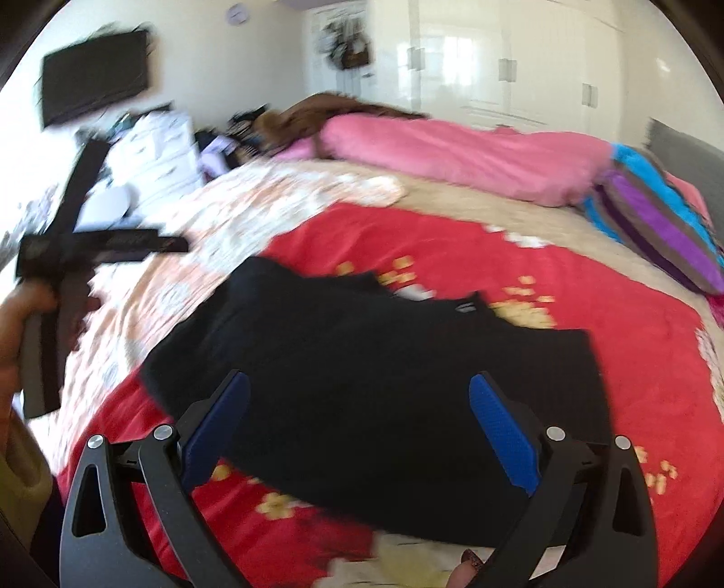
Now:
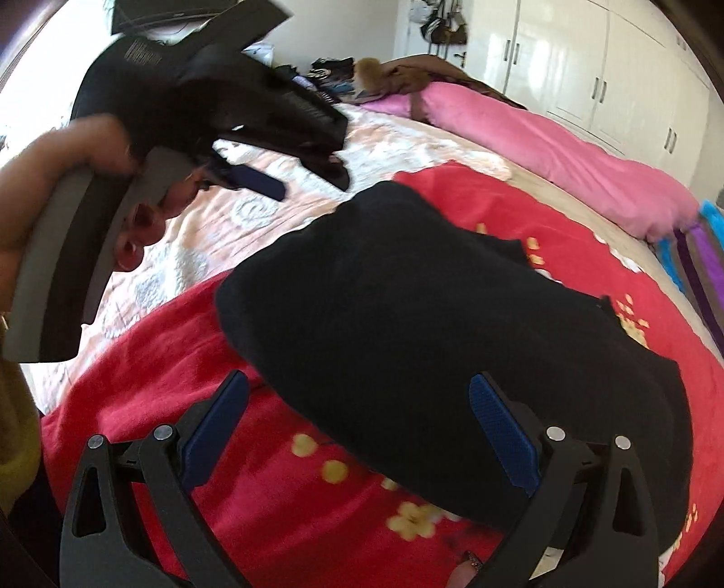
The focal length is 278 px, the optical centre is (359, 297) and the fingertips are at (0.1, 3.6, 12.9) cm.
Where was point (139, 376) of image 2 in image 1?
[112, 432]
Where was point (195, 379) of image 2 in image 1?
[142, 427]
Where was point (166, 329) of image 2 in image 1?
[123, 399]
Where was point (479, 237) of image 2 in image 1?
[335, 280]
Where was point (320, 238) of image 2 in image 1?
[196, 322]
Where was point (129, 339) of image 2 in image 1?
[103, 410]
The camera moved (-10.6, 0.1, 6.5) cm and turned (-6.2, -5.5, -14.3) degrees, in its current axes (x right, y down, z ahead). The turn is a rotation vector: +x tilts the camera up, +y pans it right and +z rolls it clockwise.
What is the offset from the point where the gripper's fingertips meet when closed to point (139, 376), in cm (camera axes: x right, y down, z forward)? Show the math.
Same point in image 1: (112, 432)
Lens distortion: too large to triangulate
Estimated depth ≈ 13.1 cm
Right of the camera ≈ -14.2 cm
Down from the camera ≈ 5.0 cm
Offset = (right, down, depth) - fingertips = (-14.2, 5.0, 13.1) - (0.1, 3.6, 12.9) = (-14.3, 1.4, 0.2) cm
Would the fingertips close on that exact spot? no
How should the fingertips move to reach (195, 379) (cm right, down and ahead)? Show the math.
Same point in image 1: (142, 427)
Lens distortion: too large to triangulate
Estimated depth ≈ 13.7 cm
Right of the camera ≈ -9.6 cm
Down from the camera ≈ 4.8 cm
Offset = (right, down, depth) - fingertips = (-9.6, 4.8, 13.7) - (0.1, 3.6, 12.9) = (-9.7, 1.2, 0.8) cm
Would the fingertips close on that exact spot? no
